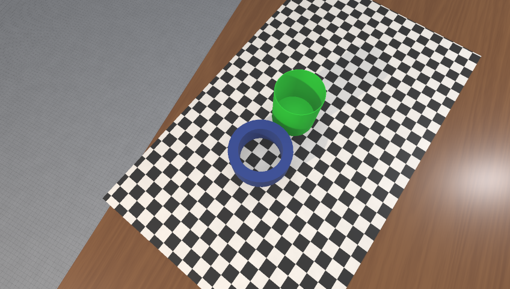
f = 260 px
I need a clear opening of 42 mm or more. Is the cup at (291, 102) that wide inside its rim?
yes

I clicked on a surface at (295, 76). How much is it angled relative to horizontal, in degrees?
90

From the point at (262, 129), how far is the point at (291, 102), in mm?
100

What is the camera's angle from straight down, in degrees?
19

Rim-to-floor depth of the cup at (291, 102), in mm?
88

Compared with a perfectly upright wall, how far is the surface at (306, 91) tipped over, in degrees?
0

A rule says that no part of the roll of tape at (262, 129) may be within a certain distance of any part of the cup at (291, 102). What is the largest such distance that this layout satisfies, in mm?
8

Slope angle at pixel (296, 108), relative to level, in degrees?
0

